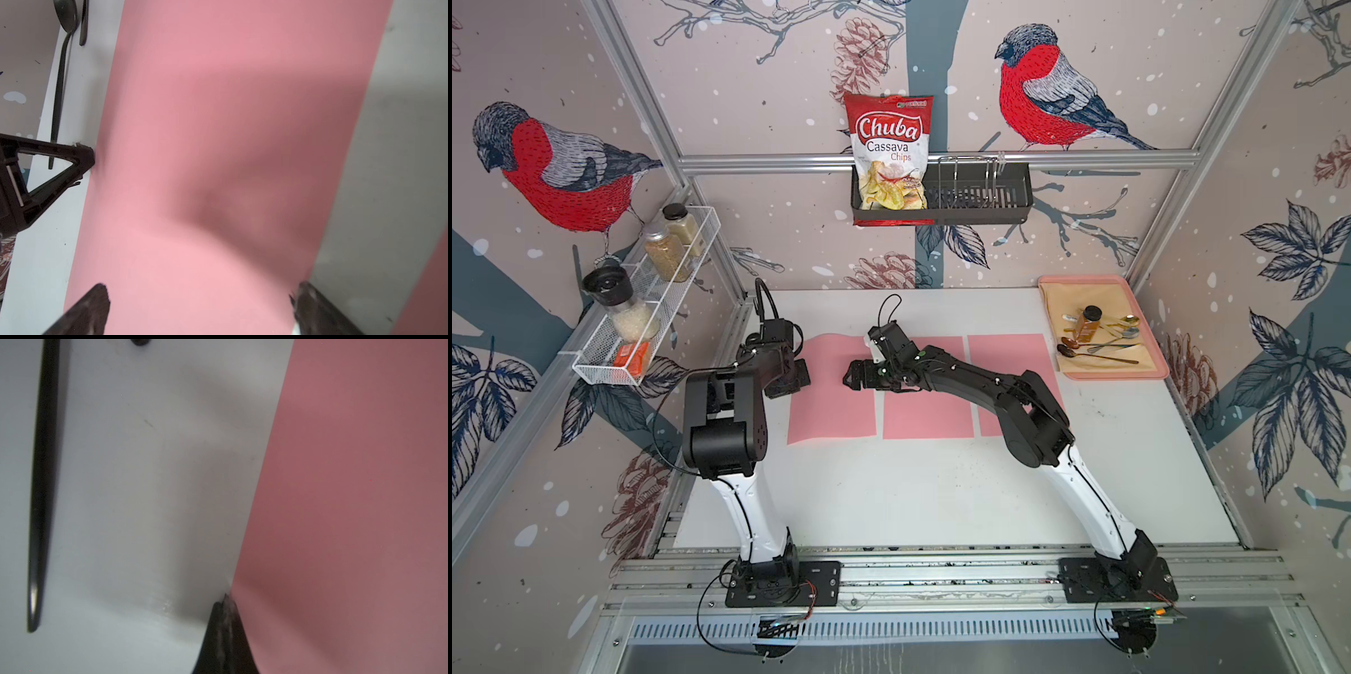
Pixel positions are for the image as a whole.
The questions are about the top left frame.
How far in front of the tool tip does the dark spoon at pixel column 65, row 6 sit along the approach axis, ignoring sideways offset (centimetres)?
22.9

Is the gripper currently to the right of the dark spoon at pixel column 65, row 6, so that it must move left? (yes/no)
yes

